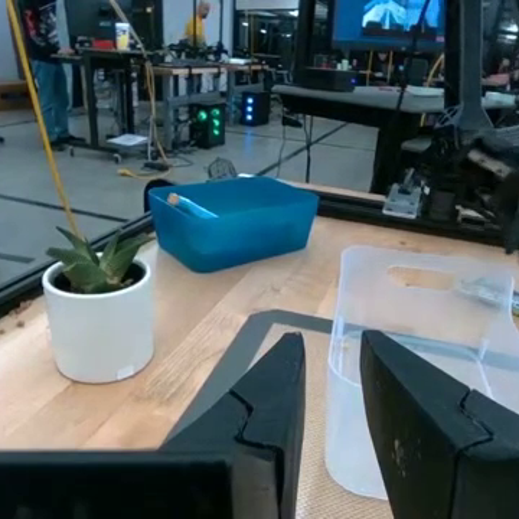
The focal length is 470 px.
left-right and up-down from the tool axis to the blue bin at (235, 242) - left: 7.0 centimetres, down: 10.3 centimetres
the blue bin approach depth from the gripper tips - 41.1 centimetres
